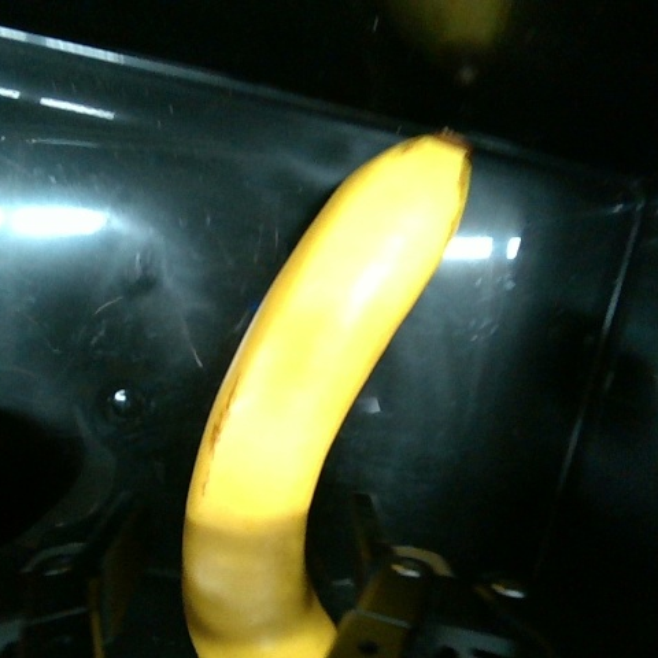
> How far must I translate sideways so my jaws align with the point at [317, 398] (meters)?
0.020 to the right
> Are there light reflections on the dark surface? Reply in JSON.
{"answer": "yes"}
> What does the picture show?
A yellow banana lies on a shiny dark surface with light reflections, with parts of a dark gripper at the bottom edge.
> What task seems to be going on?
Picking up or placing a banana
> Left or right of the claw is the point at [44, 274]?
left
